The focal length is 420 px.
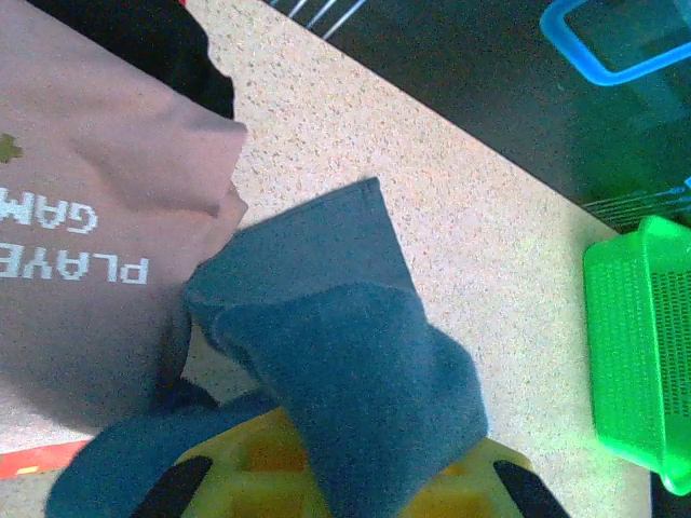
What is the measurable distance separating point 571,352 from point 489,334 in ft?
0.651

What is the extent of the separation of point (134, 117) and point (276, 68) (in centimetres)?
20.4

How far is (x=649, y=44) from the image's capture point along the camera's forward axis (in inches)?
13.88

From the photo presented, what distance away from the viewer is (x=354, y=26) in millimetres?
373

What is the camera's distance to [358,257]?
15.21 inches

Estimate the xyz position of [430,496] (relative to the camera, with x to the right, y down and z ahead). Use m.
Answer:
(0.012, 0.033, 0.058)

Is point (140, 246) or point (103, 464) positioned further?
point (140, 246)

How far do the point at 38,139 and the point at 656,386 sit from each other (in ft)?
2.201

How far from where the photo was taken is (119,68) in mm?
182

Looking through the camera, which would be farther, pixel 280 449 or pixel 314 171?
pixel 314 171

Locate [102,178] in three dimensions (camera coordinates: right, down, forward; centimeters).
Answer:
(-10.7, -3.5, 18.2)

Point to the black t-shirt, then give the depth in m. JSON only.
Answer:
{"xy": [161, 38], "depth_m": 0.225}

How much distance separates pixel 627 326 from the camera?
57.4 cm

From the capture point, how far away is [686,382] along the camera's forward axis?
699 mm

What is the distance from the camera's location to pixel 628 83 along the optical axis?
0.399 metres

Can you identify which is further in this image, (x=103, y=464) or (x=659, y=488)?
(x=659, y=488)

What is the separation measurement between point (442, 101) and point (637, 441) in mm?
510

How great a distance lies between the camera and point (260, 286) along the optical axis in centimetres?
31.8
